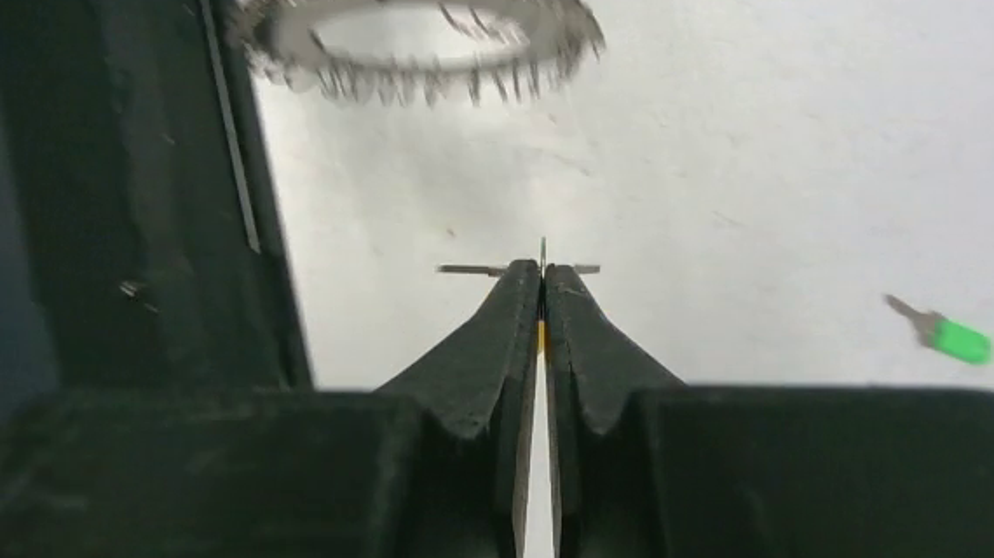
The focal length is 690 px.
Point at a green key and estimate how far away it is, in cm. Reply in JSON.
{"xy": [944, 335], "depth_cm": 48.8}
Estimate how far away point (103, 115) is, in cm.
44.7
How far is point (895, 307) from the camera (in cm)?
49.0
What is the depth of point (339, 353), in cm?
45.0
